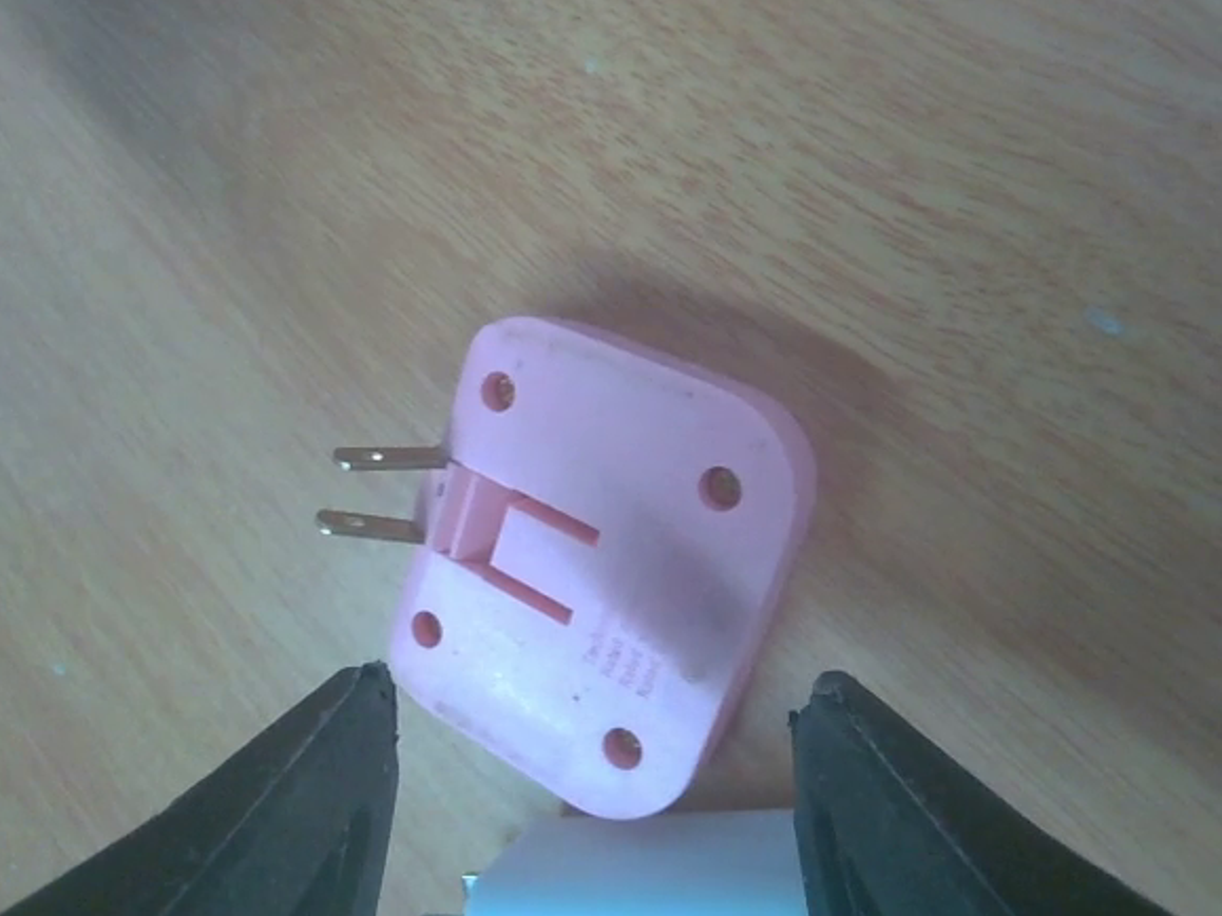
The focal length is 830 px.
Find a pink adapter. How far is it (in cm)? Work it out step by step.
Location: (602, 564)
Edges: (476, 740), (628, 342)
Span in the image = √((628 − 476)² + (740 − 342)²) = 426 px
Physical span ≈ 6.5 cm
Distance from the camera = focal length × physical span / span in the image = 830 × 6.5 / 426 = 12.7 cm
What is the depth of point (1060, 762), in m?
0.11
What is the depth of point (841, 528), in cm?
11.7
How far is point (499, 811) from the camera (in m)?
0.15
